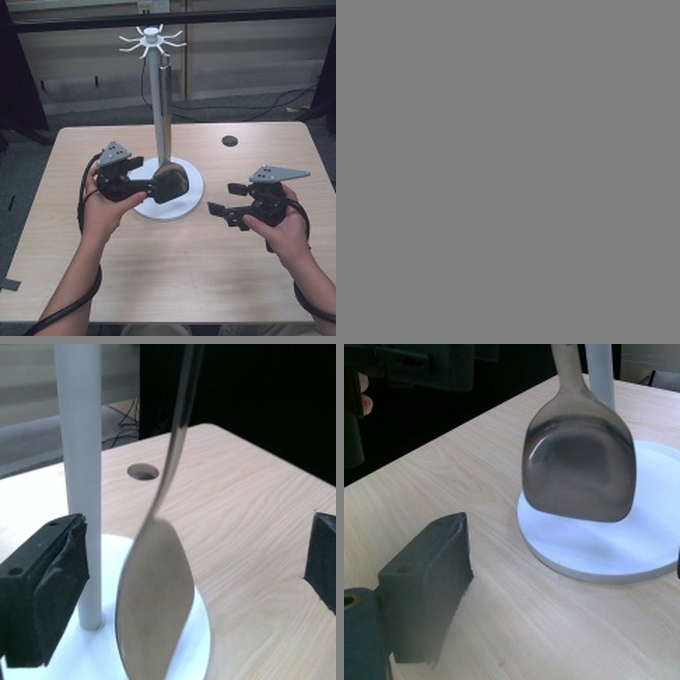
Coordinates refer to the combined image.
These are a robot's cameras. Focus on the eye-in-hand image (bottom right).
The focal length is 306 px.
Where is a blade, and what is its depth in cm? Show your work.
Location: (581, 470)
Edges: (526, 433), (630, 433)
Span in pixels = 630 - 526 = 104 px
Physical span ≈ 7.5 cm
Depth = focal length · physical span / span in pixels = 306 · 7.5 / 104 = 22.1 cm
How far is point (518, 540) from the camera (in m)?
0.321
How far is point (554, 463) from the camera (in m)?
0.226
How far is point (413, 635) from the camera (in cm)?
7.0
